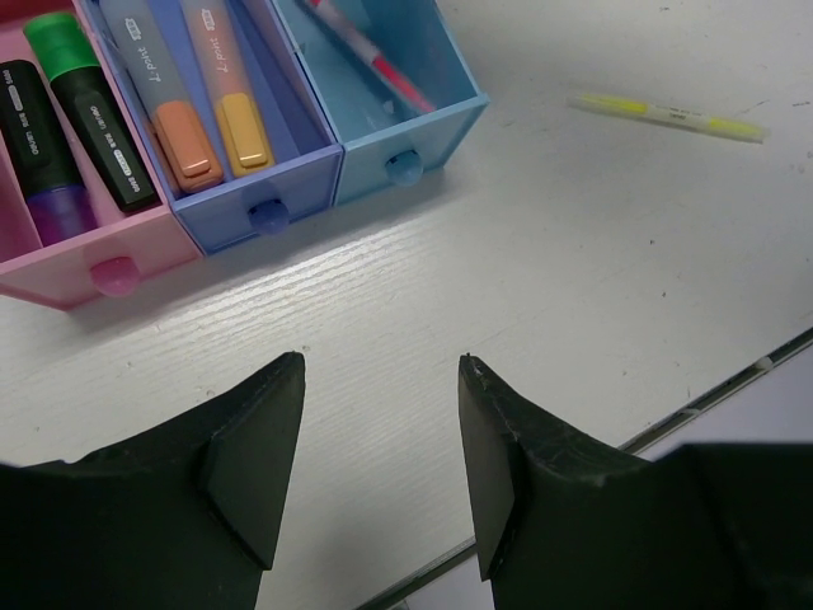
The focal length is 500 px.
1. The purple cap @ (61, 216): how far in front of the fingers, along the direction the hand points?
A) 22 centimeters
B) 5 centimeters
C) 10 centimeters
C)
2. The pink bin @ (78, 273) is on the left or the right of the end effector?
A) left
B) right
A)
3. What is the distance that the fingertips are from the green cap @ (61, 46)?
A) 15 centimeters
B) 24 centimeters
C) 9 centimeters
B)
4. What distance along the pointing axis separates the jaws from the pink bin @ (78, 273)?
A) 17 centimeters
B) 6 centimeters
C) 10 centimeters
D) 28 centimeters
B)
5. Is the target, the purple cap @ (61, 216), left or right of where the fingers are?
A) right
B) left
B)
